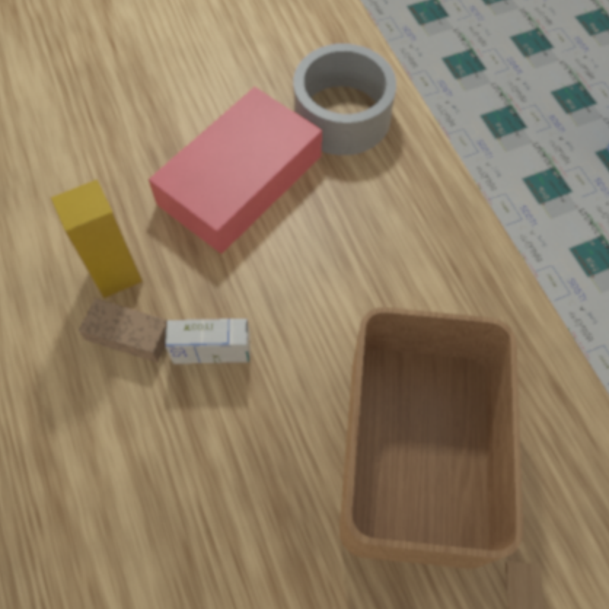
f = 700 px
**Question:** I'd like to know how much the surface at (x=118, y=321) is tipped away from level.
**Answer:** Roughly 0 degrees.

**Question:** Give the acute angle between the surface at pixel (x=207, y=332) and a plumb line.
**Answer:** Roughly 90 degrees.

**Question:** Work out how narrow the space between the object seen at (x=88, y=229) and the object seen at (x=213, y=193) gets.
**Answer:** Roughly 4.9 cm.

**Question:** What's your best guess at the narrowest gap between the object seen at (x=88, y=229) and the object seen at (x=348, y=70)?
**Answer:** Roughly 19.5 cm.

